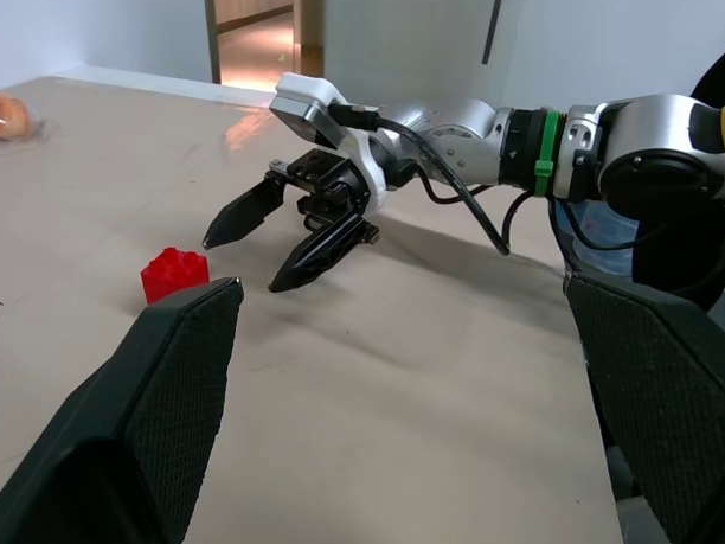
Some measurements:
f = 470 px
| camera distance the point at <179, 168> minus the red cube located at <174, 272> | 207 millimeters. |
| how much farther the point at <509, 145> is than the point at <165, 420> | 264 millimeters. |
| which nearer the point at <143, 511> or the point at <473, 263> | The point at <143, 511>. |
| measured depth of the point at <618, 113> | 313 millimeters. |
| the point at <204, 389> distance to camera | 80 millimeters. |
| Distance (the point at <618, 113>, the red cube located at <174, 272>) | 311 millimeters. |
